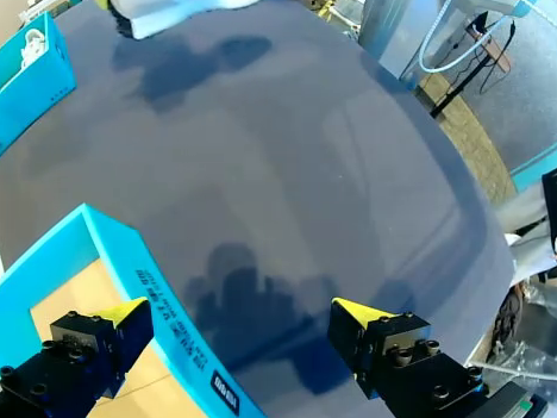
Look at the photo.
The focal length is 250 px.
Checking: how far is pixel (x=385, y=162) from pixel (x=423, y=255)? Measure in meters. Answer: 0.181 m
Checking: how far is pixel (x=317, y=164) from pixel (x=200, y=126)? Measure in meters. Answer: 0.208 m
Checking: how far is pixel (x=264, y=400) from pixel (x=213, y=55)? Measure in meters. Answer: 0.648 m
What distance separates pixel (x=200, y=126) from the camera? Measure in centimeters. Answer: 40.1 cm
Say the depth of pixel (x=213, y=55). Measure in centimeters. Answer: 45.4 cm
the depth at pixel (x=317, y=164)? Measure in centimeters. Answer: 40.9 cm
